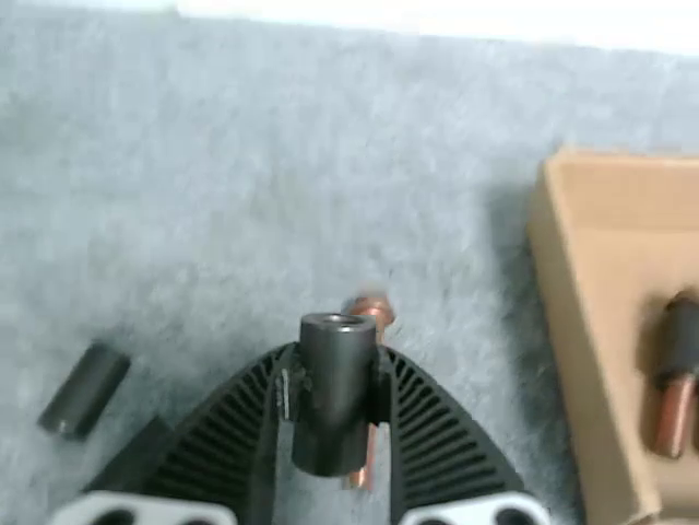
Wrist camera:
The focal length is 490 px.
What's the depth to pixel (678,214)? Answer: Roughly 0.235 metres
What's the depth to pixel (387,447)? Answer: Roughly 0.176 metres
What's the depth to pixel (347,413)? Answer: Roughly 0.115 metres
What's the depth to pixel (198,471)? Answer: Roughly 0.082 metres
